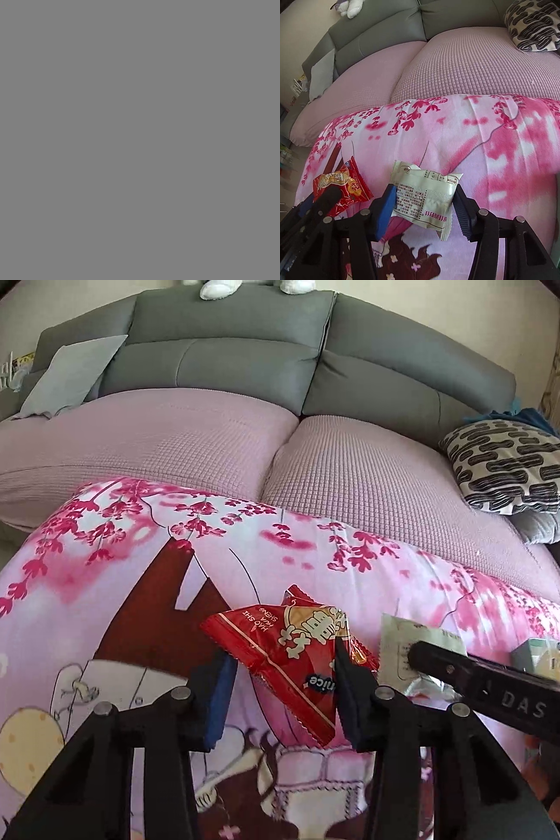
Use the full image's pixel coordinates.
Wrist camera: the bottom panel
The z-distance from the camera to the spot at (x=290, y=515) is 11.1 inches.
From the lens, the pink cherry-blossom printed blanket at pixel (x=116, y=590) is about 6.3 inches away.
The image puts the spot at (x=125, y=534) at a depth of 8.0 inches.
The spot at (x=80, y=502) is at a depth of 8.4 inches.
